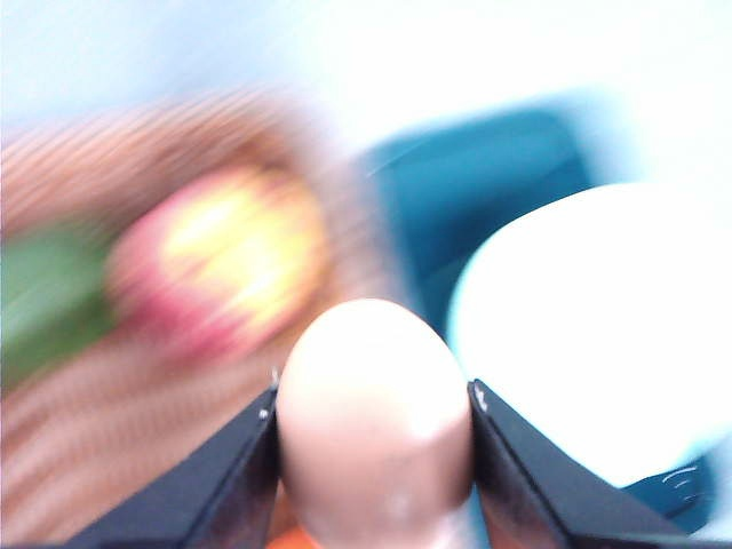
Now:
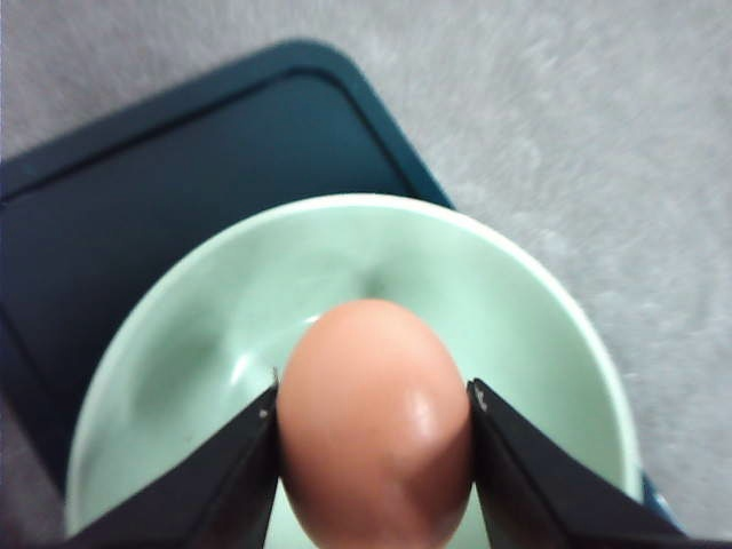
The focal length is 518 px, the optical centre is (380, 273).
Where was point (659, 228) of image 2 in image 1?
out of view
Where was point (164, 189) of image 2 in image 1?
[459, 185]
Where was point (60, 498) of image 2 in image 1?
hidden
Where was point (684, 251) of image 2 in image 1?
out of view
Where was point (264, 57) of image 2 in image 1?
[525, 121]
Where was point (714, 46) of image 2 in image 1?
out of view
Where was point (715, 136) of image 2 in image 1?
out of view
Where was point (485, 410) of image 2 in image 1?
on the gripper
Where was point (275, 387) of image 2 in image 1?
on the gripper
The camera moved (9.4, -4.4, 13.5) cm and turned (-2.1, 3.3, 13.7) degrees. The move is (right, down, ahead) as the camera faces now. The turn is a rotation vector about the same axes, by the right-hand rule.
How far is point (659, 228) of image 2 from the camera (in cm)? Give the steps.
Match in image 1: out of view, so can't triangulate
Depth: about 23.3 cm
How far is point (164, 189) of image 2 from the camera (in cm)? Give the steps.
Match in image 1: (459, 185)
Lens distortion: small
Corrected for the turn = (459, 185) rotated by (2.1, -3.3, -13.7) degrees = (404, 153)
Disparity in x = 404 - 164 = 240 px
Pixels from centre = 404 - 380 = 24 px
Depth = (focal length * move right - pixels from centre * move ahead) / disparity = (518 * 9.4 - 24 * 13.5) / 240 = (4869.2 - 324) / 240 = 4545.2 / 240 = 18.9 cm
